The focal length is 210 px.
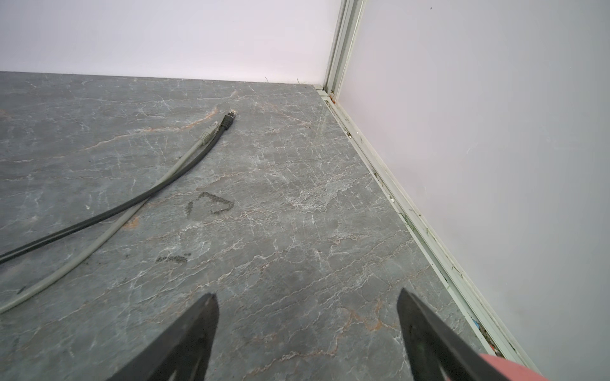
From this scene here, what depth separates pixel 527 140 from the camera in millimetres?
228

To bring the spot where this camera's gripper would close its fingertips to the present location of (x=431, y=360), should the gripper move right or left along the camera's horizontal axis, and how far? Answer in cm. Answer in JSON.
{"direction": "right", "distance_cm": 4.4}

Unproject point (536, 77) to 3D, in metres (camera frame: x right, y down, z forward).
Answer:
(0.231, -0.100, 0.216)

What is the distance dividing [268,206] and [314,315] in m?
0.121

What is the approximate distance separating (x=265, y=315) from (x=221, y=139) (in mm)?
235

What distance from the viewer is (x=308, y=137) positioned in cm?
36.4

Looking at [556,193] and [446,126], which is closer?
[556,193]

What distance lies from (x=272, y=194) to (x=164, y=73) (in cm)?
35.3

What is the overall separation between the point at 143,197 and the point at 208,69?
324 millimetres

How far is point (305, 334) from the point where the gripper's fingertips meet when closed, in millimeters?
113

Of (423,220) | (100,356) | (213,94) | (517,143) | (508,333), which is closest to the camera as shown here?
(100,356)

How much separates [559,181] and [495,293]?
0.147 m

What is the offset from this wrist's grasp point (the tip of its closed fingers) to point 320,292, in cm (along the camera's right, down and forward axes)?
(1.3, 4.9, 11.3)

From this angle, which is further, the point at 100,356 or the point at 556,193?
the point at 556,193

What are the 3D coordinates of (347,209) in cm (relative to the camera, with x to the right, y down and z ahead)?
(5.1, 3.2, 28.0)

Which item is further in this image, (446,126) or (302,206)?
(446,126)

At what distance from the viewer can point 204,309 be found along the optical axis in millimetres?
83

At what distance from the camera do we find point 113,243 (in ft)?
0.657

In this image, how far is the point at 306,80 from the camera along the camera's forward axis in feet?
1.750

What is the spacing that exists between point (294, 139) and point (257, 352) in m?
0.268

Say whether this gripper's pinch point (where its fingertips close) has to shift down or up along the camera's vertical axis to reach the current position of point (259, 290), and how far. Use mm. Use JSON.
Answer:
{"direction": "down", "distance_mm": 43}

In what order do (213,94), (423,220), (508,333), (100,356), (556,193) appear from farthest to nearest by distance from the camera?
(213,94)
(423,220)
(508,333)
(556,193)
(100,356)

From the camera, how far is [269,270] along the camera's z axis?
21.2 centimetres

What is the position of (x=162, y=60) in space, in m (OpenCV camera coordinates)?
(-0.277, -0.219, 0.407)

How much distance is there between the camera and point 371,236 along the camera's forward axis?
25.9cm

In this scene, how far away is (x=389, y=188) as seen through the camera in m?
0.346

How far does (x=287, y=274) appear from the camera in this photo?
21.2 cm
